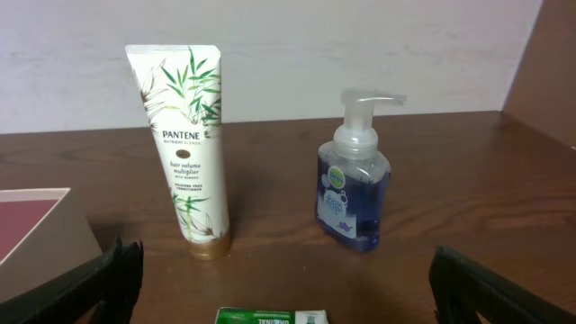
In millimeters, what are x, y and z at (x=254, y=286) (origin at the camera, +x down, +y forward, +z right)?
(120, 277, -30)

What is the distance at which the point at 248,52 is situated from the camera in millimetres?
553

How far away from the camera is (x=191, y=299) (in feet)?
0.87

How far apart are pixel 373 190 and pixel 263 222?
0.14 meters

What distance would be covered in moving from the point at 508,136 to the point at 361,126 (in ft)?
1.50

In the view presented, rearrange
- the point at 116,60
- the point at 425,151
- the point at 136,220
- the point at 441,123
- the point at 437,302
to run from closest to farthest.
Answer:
the point at 437,302 → the point at 136,220 → the point at 425,151 → the point at 116,60 → the point at 441,123

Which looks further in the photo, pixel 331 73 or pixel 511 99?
pixel 511 99

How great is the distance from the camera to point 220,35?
1.750 ft

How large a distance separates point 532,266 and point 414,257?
117mm

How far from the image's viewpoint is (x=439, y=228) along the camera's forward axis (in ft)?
1.13

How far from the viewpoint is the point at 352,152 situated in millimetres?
274

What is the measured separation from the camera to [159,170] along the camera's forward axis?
454mm

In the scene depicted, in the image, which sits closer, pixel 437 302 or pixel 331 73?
pixel 437 302

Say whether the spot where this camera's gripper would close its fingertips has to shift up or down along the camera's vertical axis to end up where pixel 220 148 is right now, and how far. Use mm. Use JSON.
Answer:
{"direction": "up", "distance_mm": 45}

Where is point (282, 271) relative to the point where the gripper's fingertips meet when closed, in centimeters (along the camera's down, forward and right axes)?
(7.6, 19.7, -0.3)

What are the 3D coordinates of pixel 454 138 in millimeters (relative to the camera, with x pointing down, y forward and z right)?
(-42, 549, 319)

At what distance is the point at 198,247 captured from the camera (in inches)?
11.98

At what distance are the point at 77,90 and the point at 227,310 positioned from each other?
552 mm

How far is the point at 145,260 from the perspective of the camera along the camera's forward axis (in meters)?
0.30

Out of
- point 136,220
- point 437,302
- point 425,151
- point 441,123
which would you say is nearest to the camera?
point 437,302

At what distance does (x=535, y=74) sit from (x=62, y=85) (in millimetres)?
931

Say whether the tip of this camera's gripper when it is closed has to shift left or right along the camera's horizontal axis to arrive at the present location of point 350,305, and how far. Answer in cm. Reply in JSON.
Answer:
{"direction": "right", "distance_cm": 5.9}

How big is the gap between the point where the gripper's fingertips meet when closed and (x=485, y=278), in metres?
0.06

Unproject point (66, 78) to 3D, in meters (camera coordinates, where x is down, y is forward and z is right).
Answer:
(-0.156, 0.550, -0.417)

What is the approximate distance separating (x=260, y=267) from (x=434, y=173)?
307 millimetres

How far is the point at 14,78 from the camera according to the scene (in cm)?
54.3

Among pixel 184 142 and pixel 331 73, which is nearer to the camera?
pixel 184 142
